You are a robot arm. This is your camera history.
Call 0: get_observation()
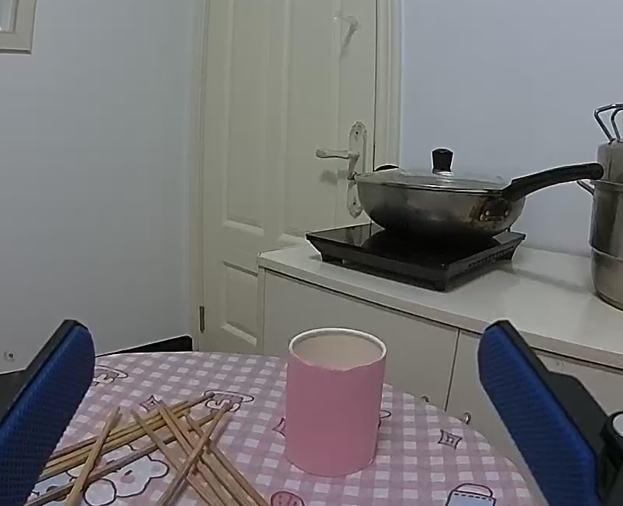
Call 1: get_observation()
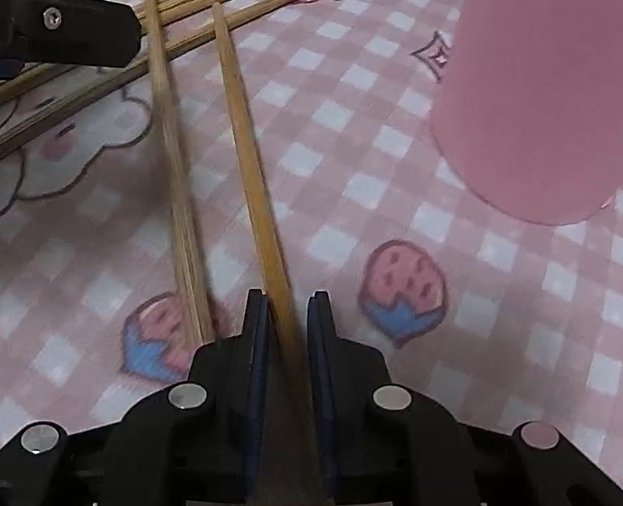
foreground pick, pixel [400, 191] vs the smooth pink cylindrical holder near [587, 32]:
The smooth pink cylindrical holder near [587, 32].
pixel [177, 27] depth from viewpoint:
7.5 in.
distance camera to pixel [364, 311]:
5.3 in.
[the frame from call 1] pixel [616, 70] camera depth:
3.7 in.
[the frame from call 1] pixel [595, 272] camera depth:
5.6 in.
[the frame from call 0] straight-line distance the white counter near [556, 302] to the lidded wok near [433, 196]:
9.8 in.
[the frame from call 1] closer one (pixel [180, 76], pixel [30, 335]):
Pixel [30, 335].
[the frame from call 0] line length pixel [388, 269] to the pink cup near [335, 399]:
15.2 in.
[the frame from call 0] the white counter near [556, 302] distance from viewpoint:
24.3 in.
